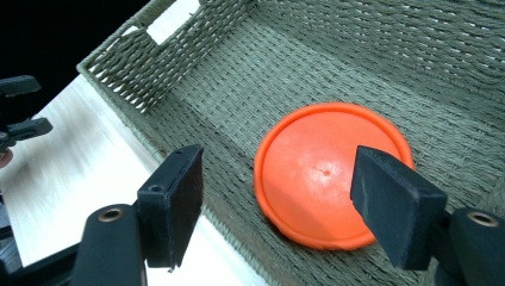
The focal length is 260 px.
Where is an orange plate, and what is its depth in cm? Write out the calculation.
Position in the image: (305, 155)
Edges: (293, 238), (361, 107)
Span in the image = sqrt((361 - 293)^2 + (238 - 107)^2) = 148 px
Physical span: about 14.6 cm
Depth = focal length * physical span / span in the image = 260 * 14.6 / 148 = 25.6 cm
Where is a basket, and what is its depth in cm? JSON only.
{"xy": [262, 57], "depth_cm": 36.6}
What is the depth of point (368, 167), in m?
0.091
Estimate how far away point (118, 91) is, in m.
0.336
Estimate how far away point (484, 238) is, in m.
0.056
